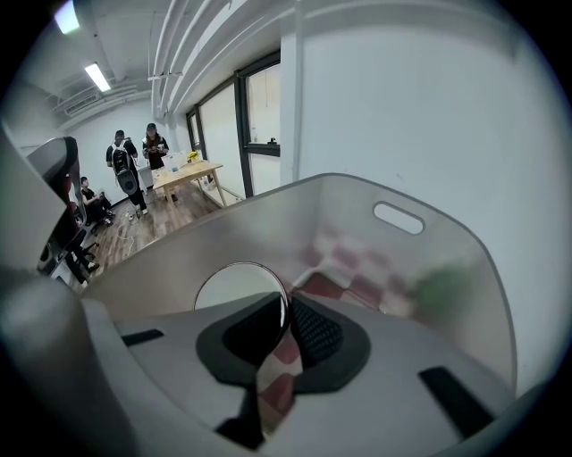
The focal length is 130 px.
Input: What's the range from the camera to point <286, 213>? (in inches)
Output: 6.8 in
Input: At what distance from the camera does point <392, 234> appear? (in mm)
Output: 183 mm
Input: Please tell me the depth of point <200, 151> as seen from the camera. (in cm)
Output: 221.2 cm
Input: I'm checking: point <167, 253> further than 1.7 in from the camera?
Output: yes
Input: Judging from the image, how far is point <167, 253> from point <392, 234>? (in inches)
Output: 11.2 in
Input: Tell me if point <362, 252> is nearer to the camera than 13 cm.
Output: no
